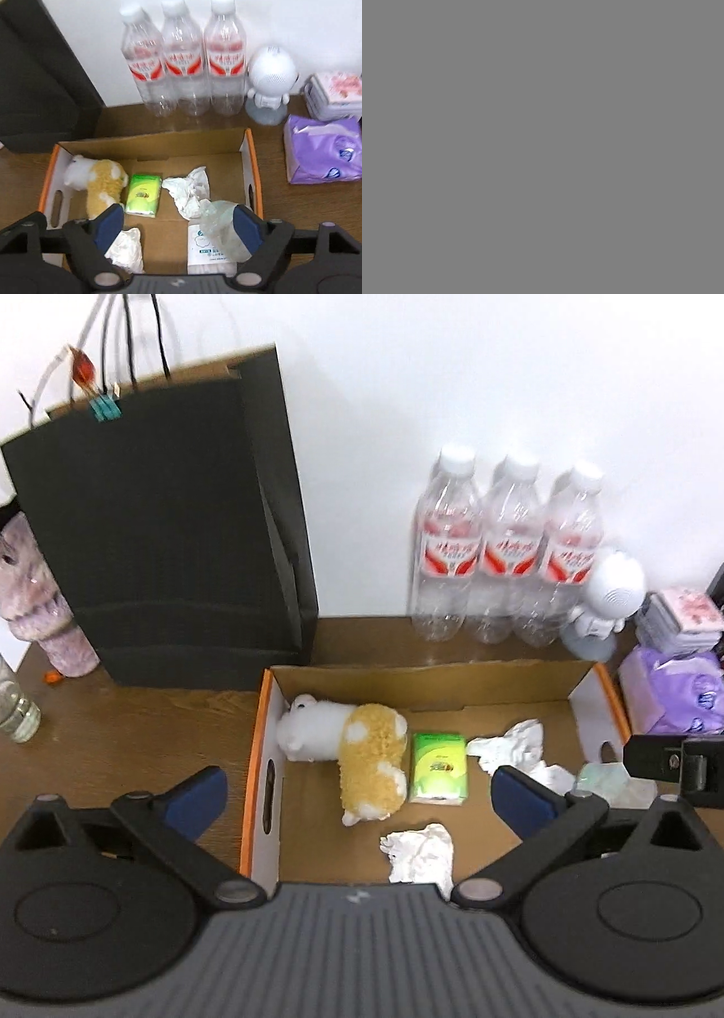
Q: Distance from the white packet at (206, 248) to the white robot speaker at (270, 80)?
[a] 26.0 cm [b] 54.0 cm
A: [a] 26.0 cm
Q: At what distance from the camera does the green tissue pack at (143, 194) appear?
[a] 67.6 cm [b] 36.8 cm [c] 124.3 cm [d] 20.0 cm
A: [b] 36.8 cm
Q: Estimate the camera's range to the white robot speaker at (270, 80).
[a] 34.2 cm [b] 57.0 cm
A: [a] 34.2 cm
Q: From the camera's point of view, is the white packet at (206, 248) or the spot at pixel (21, 101) farther away?
[a] the white packet at (206, 248) [b] the spot at pixel (21, 101)
A: [b] the spot at pixel (21, 101)
Q: What's the z-distance of the purple tissue pack at (323, 152) from the camera?
[a] 15.4 cm [b] 31.6 cm [c] 65.0 cm
A: [b] 31.6 cm
Q: Which is the more faraway one, the spot at pixel (222, 269) or the spot at pixel (315, 118)?
[a] the spot at pixel (222, 269) [b] the spot at pixel (315, 118)
A: [b] the spot at pixel (315, 118)
Q: Checking: how far is the spot at pixel (199, 256) from my camera right now?
[a] 28.5 cm [b] 123.1 cm [c] 75.6 cm [d] 46.4 cm
A: [a] 28.5 cm
Q: In the actual world, the green tissue pack at (143, 194) is how far from the purple tissue pack at (323, 152)?
[a] 59.6 cm [b] 28.4 cm [c] 125.3 cm [d] 263.2 cm
A: [b] 28.4 cm
